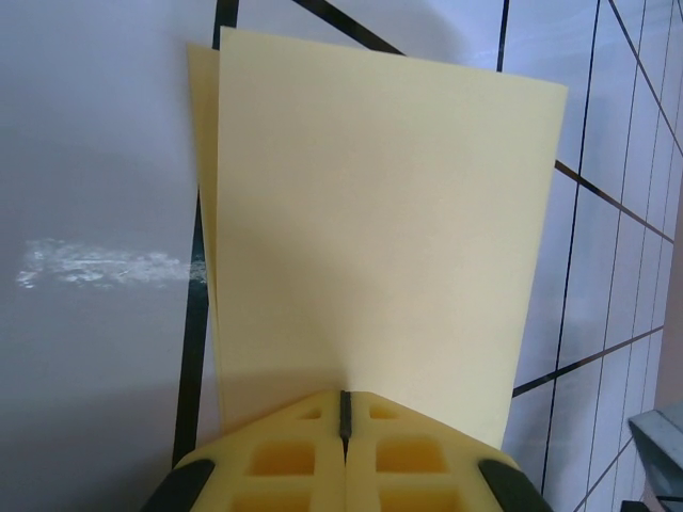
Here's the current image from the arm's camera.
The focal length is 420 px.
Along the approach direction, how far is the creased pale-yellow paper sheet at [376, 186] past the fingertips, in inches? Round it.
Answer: Around 1 in forward.
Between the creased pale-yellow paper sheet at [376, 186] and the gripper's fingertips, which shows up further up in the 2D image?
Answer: In the 2D image, the creased pale-yellow paper sheet at [376, 186] appears further up.
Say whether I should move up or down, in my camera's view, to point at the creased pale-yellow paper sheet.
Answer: Shift up.
